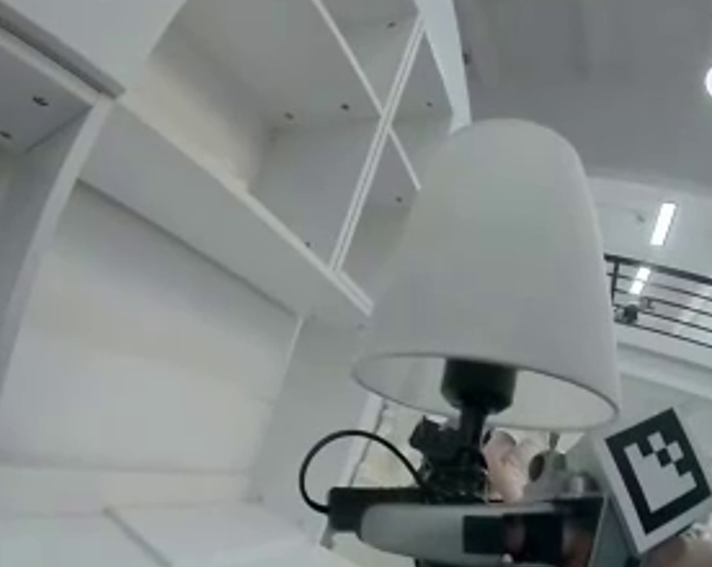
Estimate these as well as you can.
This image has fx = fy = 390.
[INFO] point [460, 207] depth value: 21.8 cm.
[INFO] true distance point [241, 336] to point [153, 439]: 28.1 cm.
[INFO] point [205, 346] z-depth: 70.8 cm.
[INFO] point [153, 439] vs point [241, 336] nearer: Point [153, 439].
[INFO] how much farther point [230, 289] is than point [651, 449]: 60.4 cm.
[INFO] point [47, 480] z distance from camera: 42.3 cm.
